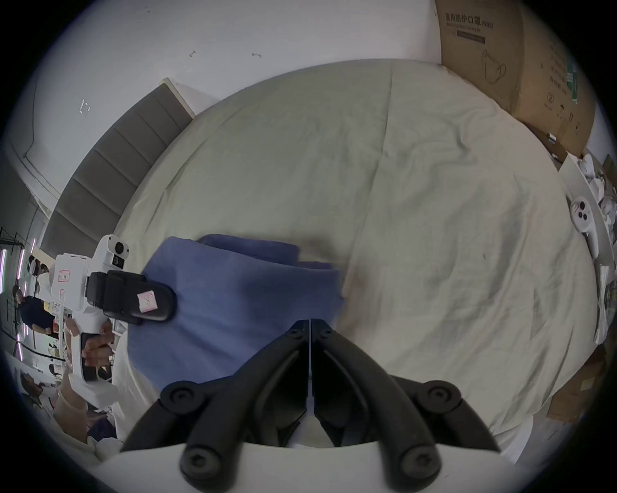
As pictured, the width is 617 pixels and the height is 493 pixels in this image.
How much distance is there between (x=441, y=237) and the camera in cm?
14.6

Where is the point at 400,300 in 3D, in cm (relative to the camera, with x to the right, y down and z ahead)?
(7.7, 4.5, 13.7)

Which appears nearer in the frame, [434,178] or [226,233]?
[434,178]

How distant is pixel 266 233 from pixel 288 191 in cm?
6.2

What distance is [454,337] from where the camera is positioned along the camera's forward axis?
0.11 meters

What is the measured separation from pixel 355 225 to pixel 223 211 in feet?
0.62

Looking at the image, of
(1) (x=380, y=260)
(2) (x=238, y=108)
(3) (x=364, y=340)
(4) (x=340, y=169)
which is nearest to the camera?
(3) (x=364, y=340)

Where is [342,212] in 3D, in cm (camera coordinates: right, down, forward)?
(3.6, -3.6, 18.9)

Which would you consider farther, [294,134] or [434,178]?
[294,134]

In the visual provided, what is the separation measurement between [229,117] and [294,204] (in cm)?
53.0

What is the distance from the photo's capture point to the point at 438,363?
4.12 inches

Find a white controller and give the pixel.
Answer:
(583, 224)

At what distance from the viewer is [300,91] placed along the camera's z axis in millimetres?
404

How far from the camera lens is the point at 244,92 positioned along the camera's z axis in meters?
0.65

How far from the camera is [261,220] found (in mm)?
217

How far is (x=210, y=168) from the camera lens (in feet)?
1.07

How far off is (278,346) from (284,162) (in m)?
0.25

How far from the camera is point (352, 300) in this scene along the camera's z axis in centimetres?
15.0

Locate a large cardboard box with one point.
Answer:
[520, 66]
